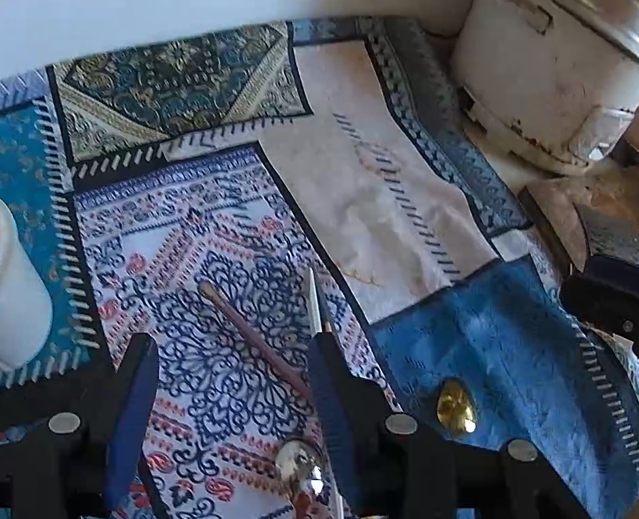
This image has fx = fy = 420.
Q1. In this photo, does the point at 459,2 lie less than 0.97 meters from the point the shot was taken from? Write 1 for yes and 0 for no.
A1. 1

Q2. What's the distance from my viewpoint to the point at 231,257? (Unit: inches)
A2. Roughly 11.8 inches

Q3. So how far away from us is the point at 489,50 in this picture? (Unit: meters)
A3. Roughly 0.402 meters

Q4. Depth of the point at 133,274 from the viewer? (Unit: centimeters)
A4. Roughly 27.2 centimeters

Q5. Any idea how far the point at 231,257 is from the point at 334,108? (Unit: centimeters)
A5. Roughly 21.2 centimeters

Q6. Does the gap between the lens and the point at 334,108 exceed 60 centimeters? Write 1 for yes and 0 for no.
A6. 0

